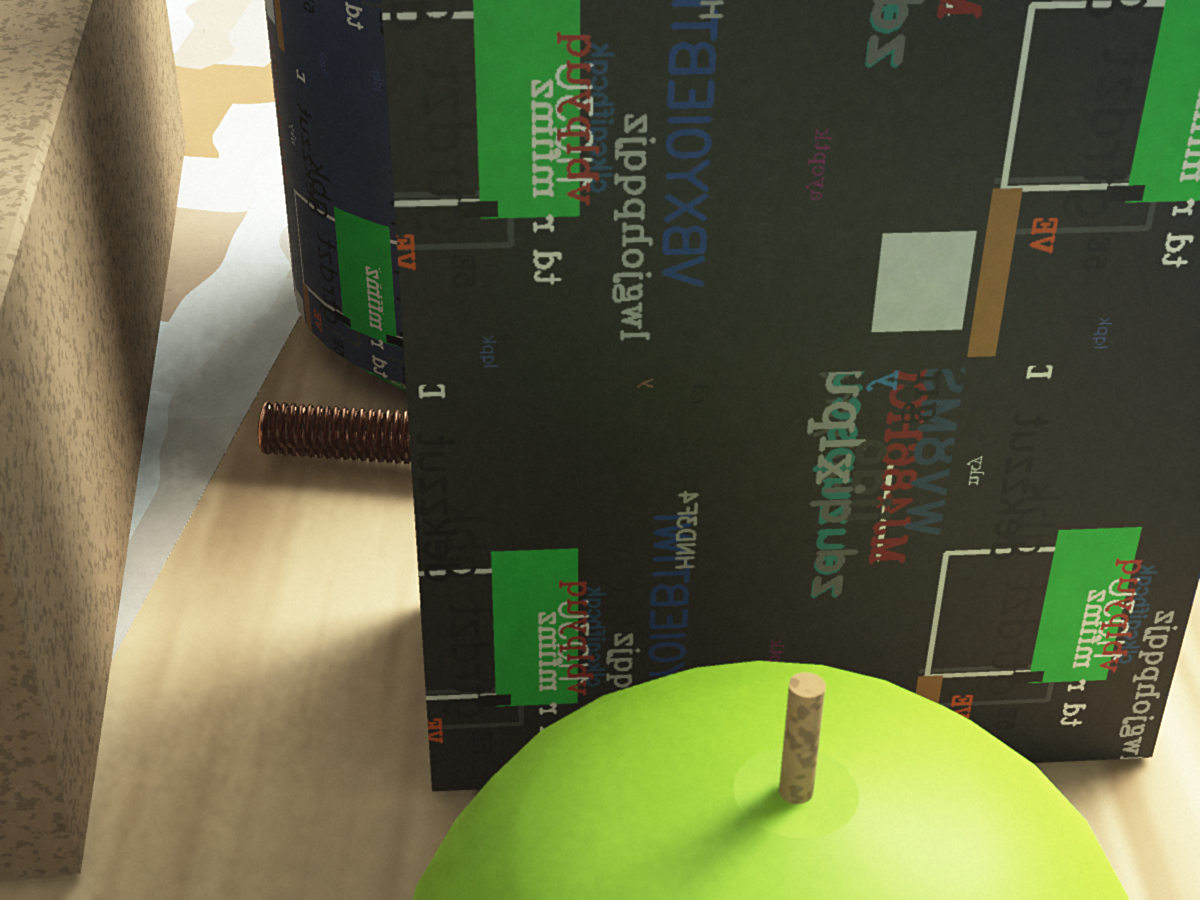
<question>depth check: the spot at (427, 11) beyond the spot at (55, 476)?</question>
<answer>no</answer>
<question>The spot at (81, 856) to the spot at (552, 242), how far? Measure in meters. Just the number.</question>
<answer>0.088</answer>
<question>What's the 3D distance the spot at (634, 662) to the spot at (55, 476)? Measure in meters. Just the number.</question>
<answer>0.067</answer>
